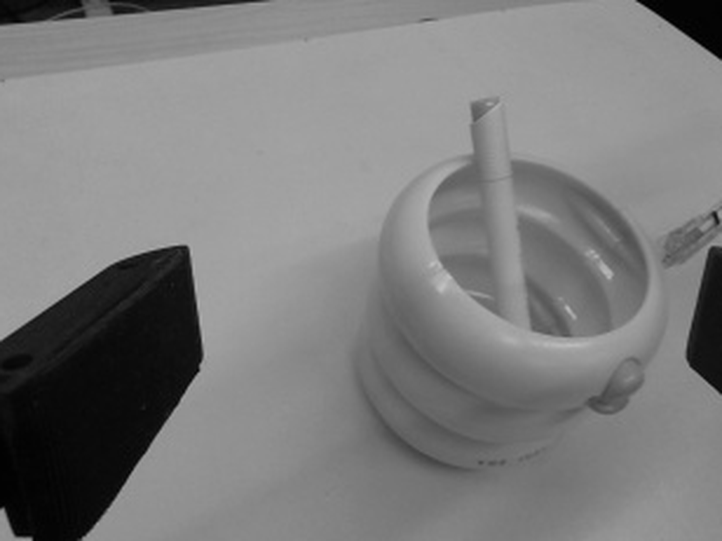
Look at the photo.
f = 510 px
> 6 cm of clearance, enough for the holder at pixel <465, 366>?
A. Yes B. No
B
